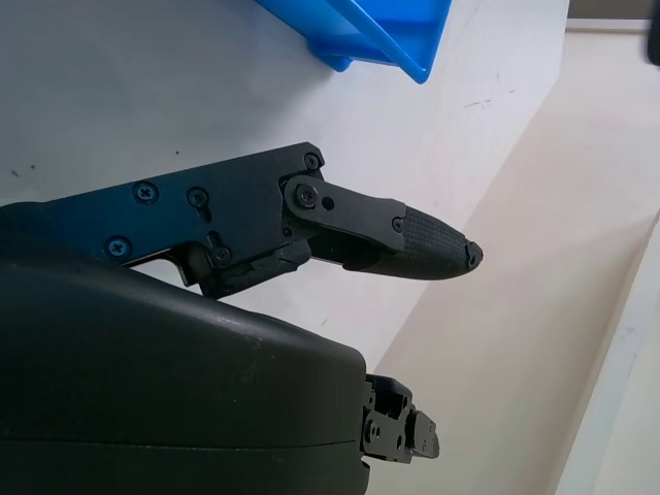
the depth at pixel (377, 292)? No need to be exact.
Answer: 44 centimetres.
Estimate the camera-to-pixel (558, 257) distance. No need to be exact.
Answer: 76 centimetres.
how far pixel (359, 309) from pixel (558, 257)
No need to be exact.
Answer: 53 centimetres.
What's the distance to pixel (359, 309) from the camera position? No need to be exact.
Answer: 42 centimetres.
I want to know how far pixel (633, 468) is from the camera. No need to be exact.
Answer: 56 centimetres.
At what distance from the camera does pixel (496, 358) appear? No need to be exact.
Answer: 69 centimetres.
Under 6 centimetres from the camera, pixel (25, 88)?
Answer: No.
